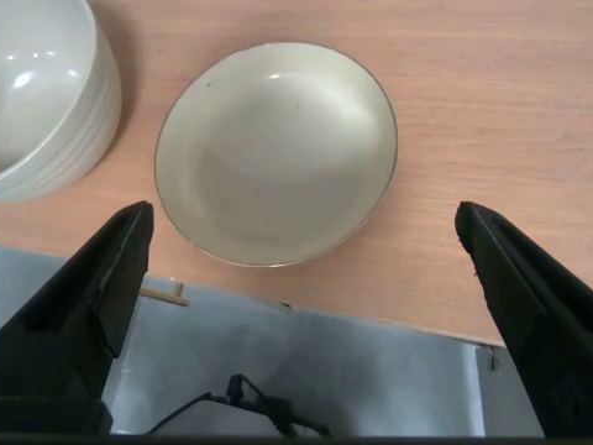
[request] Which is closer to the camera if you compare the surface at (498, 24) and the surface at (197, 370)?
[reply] The surface at (498, 24).
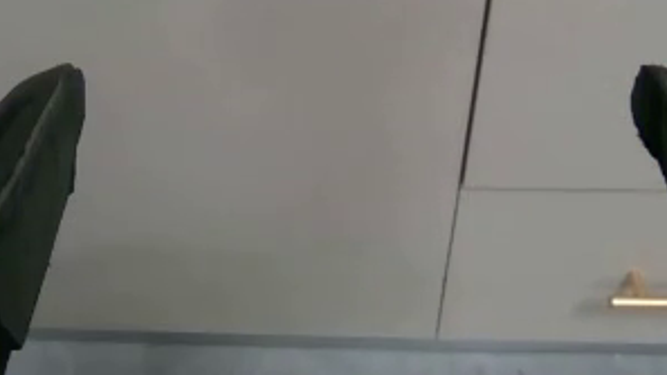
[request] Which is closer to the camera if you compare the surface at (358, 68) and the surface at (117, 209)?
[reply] The surface at (358, 68).
